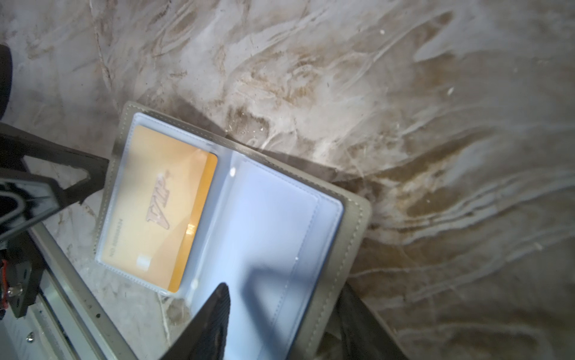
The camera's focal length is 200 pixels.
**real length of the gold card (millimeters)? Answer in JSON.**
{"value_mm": 85}

